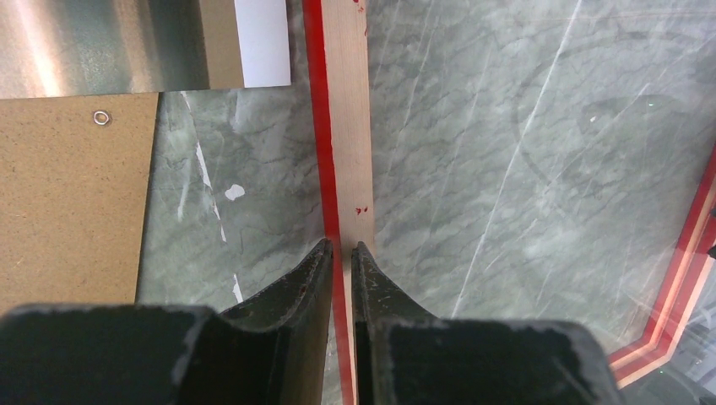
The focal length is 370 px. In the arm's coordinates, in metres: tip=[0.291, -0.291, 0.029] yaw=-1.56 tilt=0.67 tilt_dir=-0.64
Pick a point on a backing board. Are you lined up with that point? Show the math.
Backing board: at (67, 194)
Spot straight below the gripper: (328, 232)
Gap right in the image ≈ -0.089 m
Gap up in the image ≈ 0.031 m
Image right, in the arm's axes = (cos(yaw), sin(yaw)) = (cos(-1.56), sin(-1.56)) = (0.011, -1.000)
Image up, in the arm's axes = (-sin(yaw), cos(yaw)) = (1.000, 0.011)
Move = gap right * image right + gap up * image up = -0.089 * (0.011, -1.000) + 0.031 * (1.000, 0.011) = (0.030, 0.089) m
Goal = tip + move = (0.291, -0.291) + (0.030, 0.089) = (0.321, -0.202) m
Length of the move = sqrt(0.030^2 + 0.089^2) = 0.094 m
Lined up (within 0.02 m)? 0.094 >= 0.02, so no
